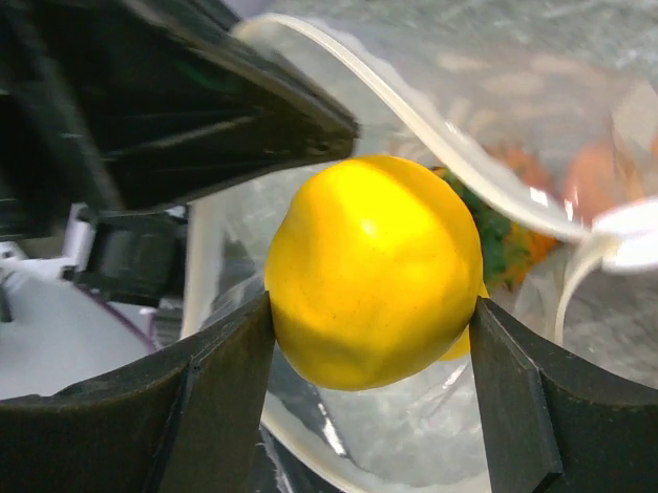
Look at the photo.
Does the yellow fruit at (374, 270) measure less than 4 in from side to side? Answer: yes
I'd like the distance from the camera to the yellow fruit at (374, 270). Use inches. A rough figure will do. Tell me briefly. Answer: Around 5 in.
